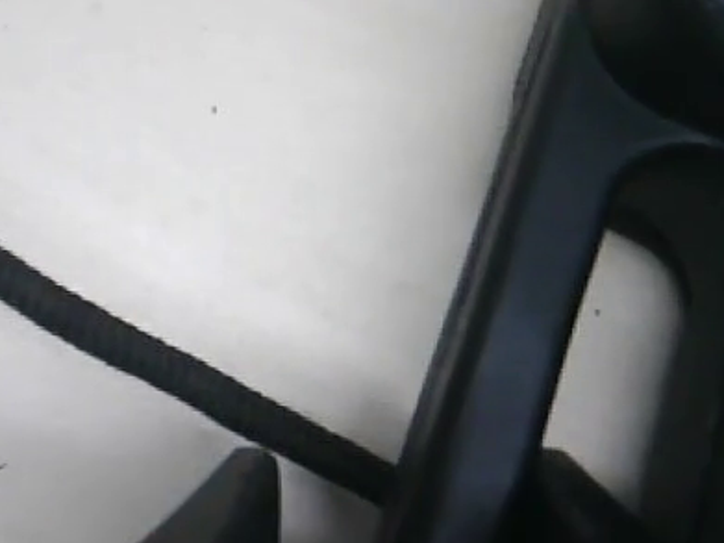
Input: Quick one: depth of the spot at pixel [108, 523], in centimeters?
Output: 13.8 centimeters
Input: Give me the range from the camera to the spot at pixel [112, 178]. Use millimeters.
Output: 149 millimeters
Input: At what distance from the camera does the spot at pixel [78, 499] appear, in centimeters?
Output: 13.8 centimeters
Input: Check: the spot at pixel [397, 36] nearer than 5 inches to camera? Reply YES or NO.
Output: NO
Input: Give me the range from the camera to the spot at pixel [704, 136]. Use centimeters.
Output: 12.2 centimeters
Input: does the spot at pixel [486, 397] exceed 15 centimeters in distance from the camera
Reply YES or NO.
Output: NO
